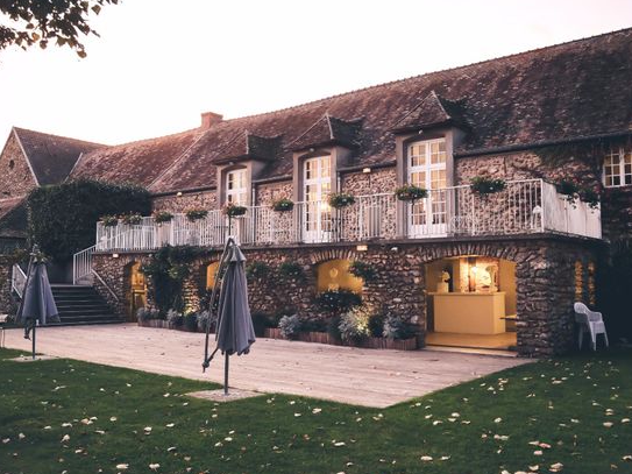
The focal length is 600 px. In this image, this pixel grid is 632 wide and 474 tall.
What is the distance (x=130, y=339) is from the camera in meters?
15.5

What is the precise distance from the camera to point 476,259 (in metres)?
17.6

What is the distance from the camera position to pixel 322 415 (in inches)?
269

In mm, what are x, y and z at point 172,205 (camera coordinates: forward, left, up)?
(22764, 5368, 1182)

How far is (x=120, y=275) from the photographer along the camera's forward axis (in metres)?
20.9

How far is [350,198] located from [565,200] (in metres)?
5.09

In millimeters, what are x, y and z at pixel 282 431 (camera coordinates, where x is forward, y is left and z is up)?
(6180, 343, -1978)

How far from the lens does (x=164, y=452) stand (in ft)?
18.2

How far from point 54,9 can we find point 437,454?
588 centimetres

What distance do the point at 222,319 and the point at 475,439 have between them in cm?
360

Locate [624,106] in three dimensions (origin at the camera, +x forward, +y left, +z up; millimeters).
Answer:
(13932, -7227, 3055)

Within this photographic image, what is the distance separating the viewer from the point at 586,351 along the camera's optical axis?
12.2m

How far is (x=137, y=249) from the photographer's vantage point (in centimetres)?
2030

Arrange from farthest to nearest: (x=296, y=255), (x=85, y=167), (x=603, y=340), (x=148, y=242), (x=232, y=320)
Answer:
(x=85, y=167), (x=148, y=242), (x=296, y=255), (x=603, y=340), (x=232, y=320)

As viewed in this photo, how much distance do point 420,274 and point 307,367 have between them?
4.08 meters

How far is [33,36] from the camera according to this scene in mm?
6781

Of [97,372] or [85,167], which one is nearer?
[97,372]

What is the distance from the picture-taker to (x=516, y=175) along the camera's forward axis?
1442 cm

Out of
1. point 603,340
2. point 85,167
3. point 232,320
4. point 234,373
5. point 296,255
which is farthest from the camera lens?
point 85,167

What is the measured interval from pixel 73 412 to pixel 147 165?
20.7 m

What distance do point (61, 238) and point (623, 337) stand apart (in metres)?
19.5

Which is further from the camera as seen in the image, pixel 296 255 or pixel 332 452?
pixel 296 255

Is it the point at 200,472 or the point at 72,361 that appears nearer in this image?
the point at 200,472
